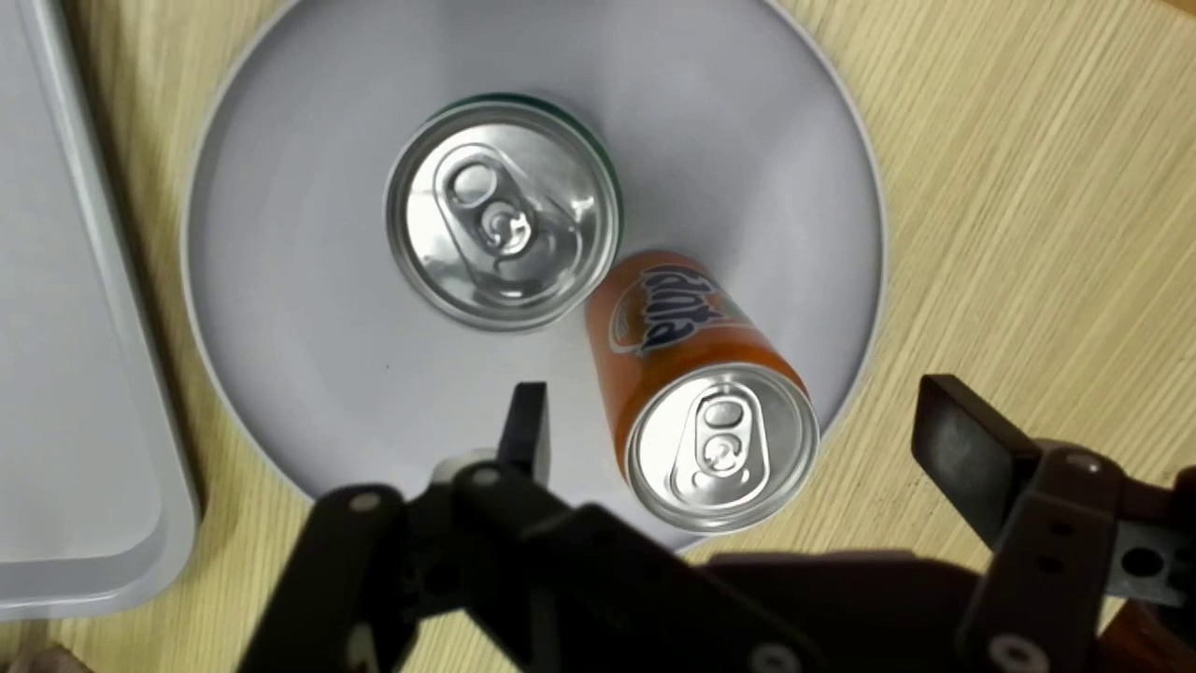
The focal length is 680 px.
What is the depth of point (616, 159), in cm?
25.6
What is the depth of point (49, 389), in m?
0.274
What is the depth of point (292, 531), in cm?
31.1
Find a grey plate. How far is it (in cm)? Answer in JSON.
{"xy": [363, 386], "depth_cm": 28.3}
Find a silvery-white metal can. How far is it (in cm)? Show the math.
Position in the image: (505, 204)
Edges: (416, 132), (591, 290)
Apparent size = sqrt((591 - 416)^2 + (290 - 132)^2) = 236 px
Physical size: about 5.3 cm
Distance = focal length * physical size / apparent size = 680 * 5.3 / 236 = 15.3 cm
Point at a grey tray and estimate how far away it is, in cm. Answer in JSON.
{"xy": [97, 498], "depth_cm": 29.4}
